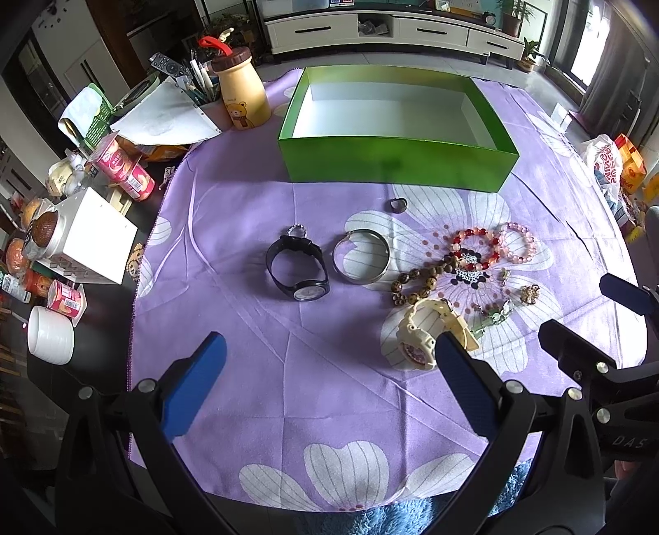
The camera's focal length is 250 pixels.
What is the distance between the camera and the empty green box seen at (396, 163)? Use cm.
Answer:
26 cm
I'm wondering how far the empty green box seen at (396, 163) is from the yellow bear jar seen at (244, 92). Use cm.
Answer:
26 cm
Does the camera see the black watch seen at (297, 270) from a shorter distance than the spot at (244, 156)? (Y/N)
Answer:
Y
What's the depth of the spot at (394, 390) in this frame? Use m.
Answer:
0.20 m
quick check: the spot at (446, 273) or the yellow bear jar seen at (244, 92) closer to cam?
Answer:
the spot at (446, 273)
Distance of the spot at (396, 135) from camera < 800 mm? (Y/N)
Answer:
Y
